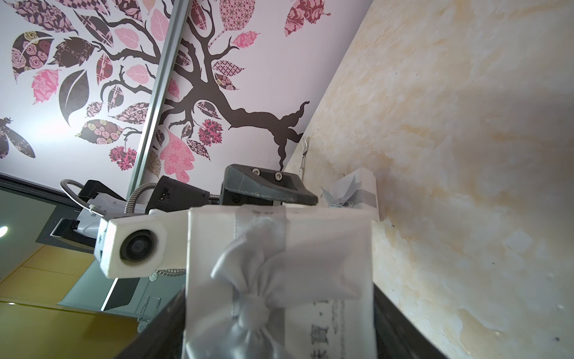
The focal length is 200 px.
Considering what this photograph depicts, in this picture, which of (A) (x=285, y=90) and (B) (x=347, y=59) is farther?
(A) (x=285, y=90)

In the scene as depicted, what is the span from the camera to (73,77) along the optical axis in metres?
0.543

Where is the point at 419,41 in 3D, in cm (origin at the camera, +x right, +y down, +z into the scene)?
(23.5, -20.4, 33.5)

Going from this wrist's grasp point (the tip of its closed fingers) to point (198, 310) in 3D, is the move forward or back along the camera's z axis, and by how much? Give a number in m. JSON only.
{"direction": "back", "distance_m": 0.022}

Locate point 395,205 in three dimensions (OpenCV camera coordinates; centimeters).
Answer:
(15.6, 4.1, 27.0)

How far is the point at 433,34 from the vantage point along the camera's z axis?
1.027ft

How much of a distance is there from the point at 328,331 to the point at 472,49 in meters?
0.346

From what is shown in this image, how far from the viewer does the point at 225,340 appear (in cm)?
7.1

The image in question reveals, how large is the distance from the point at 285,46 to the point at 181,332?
675 millimetres

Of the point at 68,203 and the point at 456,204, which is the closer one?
the point at 456,204

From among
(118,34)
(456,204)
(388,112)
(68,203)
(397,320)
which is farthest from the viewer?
(68,203)

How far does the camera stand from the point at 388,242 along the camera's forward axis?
261 mm

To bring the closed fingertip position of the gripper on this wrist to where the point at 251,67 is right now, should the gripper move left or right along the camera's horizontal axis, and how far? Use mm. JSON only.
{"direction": "left", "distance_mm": 87}

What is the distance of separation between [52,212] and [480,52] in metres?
1.120

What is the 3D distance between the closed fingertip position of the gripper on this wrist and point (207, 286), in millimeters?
36

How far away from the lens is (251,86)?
636 millimetres

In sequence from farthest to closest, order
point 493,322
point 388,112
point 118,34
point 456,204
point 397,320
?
point 118,34 → point 388,112 → point 456,204 → point 493,322 → point 397,320

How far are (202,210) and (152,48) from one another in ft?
2.152

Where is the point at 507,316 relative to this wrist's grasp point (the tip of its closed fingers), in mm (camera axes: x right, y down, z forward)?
(174, 52, 59)

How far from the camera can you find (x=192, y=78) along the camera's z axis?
0.598 meters

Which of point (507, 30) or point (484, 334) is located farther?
point (507, 30)

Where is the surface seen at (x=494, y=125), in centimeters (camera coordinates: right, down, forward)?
(21.8, -4.4, 20.3)

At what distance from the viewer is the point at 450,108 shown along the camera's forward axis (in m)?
0.249

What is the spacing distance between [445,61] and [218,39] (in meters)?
0.540

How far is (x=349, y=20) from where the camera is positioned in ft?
1.998

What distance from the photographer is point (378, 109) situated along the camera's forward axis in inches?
14.55

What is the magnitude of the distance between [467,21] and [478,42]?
0.155ft
